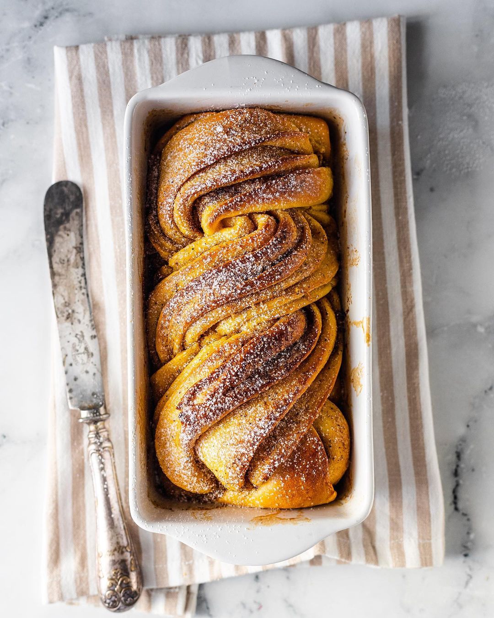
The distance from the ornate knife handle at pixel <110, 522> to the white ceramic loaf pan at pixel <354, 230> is 22.4 cm.
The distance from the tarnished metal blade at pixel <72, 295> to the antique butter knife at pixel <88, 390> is 5.8 cm.
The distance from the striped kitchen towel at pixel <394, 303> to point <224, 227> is 12.7 cm.
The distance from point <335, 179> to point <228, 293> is 9.7 cm.
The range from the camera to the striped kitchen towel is 52.7 cm.
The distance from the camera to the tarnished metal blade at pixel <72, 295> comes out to 51.2 cm.
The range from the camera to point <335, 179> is 48.9 cm.
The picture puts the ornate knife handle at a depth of 51.0 cm.
